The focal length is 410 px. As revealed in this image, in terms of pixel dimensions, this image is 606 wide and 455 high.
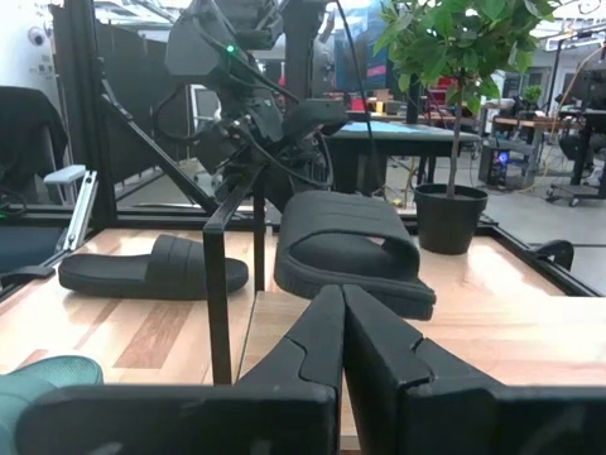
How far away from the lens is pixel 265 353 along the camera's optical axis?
335 millimetres

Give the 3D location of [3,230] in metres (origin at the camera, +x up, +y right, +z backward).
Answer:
(-0.006, -0.561, -0.758)

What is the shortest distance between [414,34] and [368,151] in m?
0.55

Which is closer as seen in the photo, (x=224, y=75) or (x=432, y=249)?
(x=224, y=75)

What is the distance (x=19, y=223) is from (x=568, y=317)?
2.892ft

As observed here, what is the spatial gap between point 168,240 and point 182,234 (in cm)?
21.2

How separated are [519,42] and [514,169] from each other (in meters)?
3.95

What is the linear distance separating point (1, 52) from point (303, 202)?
14.300 ft

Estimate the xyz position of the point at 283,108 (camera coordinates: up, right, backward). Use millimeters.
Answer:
(144, -24, -497)

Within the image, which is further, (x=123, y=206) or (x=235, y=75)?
(x=123, y=206)

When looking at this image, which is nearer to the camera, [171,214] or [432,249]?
[432,249]

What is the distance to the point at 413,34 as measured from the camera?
21.98 inches

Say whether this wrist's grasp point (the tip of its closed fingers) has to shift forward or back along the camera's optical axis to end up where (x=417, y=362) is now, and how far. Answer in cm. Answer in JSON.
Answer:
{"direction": "back", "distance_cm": 4.4}

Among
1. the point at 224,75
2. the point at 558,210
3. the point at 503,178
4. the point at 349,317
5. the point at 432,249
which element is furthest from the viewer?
the point at 503,178

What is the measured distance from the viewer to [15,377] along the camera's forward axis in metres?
0.29

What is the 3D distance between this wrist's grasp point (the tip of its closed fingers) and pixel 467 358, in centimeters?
27.3

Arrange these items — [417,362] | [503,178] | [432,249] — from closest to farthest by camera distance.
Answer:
[417,362], [432,249], [503,178]

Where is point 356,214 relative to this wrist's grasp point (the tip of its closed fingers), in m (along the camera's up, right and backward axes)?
(0.029, 0.028, -0.186)

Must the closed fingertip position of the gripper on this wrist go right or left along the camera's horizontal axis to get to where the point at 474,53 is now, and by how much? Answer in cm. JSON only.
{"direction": "right", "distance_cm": 21.1}

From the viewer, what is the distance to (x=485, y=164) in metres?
4.01

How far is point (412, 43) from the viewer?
56.1 centimetres

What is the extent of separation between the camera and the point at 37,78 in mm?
3605

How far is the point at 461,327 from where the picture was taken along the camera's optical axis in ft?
1.25

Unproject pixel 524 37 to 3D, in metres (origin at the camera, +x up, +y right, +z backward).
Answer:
(0.238, 0.278, -0.514)

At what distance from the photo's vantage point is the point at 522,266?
63.2 cm

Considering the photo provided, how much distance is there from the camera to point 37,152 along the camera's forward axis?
64.80 inches

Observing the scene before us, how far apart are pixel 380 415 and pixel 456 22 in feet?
1.86
